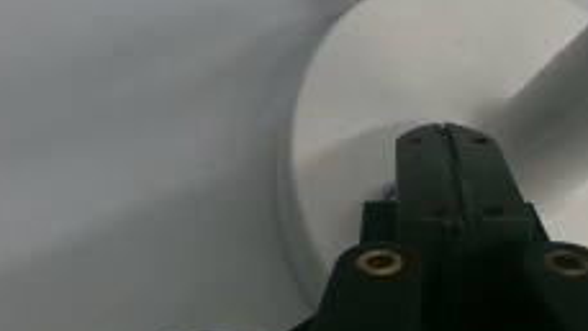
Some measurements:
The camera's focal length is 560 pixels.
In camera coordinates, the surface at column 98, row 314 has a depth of 13 centimetres.
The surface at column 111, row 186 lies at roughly 13 centimetres from the camera.
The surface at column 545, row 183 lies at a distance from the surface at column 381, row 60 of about 5 centimetres.
